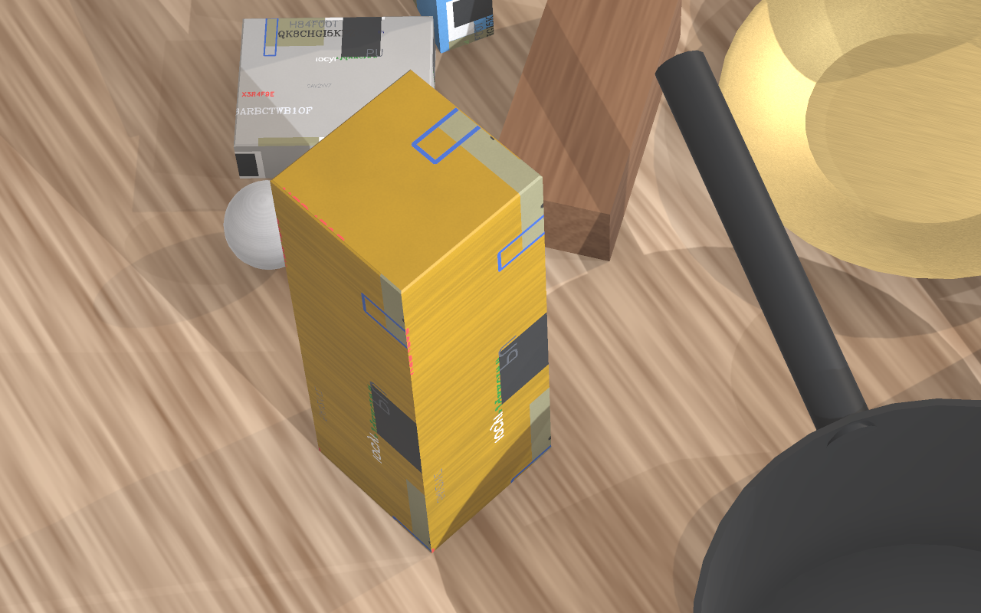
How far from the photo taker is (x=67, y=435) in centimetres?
117.6

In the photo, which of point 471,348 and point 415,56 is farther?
point 415,56

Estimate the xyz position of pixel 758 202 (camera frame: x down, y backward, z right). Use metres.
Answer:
(-0.041, -1.069, 0.106)

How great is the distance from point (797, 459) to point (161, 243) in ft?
1.117

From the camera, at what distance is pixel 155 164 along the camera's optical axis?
125.1cm

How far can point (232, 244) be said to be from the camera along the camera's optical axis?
1197 mm

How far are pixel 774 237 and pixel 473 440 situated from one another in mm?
147

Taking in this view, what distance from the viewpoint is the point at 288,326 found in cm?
120.1

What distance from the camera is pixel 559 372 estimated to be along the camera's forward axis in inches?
46.62

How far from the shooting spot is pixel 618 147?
1201mm

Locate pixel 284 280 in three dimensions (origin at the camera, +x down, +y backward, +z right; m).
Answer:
(-0.012, -1.214, -0.092)

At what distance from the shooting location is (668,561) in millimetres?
1134

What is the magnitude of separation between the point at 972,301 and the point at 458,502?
0.252 meters

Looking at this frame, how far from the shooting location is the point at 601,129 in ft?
3.957

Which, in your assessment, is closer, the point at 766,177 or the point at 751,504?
the point at 751,504

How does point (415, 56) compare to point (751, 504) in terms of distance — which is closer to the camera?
point (751, 504)

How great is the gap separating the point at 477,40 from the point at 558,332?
16.7 centimetres
